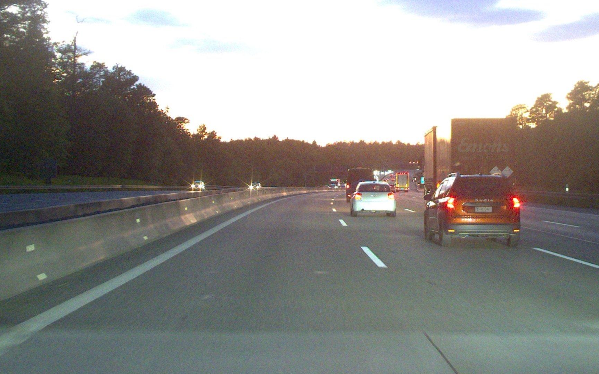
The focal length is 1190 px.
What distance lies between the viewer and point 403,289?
55.3 ft

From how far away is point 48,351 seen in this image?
10593 mm

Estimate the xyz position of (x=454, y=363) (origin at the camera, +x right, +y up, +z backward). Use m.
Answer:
(1.31, -1.49, -10.07)

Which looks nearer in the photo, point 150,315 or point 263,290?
point 150,315

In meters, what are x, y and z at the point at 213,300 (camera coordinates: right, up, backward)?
(-1.09, -1.42, -15.02)

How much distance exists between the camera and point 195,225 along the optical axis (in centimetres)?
3575

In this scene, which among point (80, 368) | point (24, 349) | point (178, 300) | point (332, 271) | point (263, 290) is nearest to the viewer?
point (80, 368)

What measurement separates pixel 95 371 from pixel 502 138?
1486 inches

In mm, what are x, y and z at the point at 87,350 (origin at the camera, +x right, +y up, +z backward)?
(-1912, -1466, -10745)

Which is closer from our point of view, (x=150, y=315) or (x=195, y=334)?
(x=195, y=334)

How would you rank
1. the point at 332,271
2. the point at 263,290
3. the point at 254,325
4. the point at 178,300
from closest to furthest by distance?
the point at 254,325 → the point at 178,300 → the point at 263,290 → the point at 332,271

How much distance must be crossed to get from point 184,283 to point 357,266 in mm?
4429

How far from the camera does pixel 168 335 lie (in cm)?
1162

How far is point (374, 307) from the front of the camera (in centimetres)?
1449

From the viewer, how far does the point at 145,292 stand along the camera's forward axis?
1626cm

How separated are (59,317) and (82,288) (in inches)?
143

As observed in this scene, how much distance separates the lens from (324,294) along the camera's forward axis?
52.4ft

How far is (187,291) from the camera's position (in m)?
16.3

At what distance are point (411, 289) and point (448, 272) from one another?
135 inches

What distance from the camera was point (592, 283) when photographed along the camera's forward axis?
1820 centimetres

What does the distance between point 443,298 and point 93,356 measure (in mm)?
6342

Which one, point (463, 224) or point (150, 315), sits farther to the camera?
point (463, 224)

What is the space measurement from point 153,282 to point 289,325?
18.3 feet
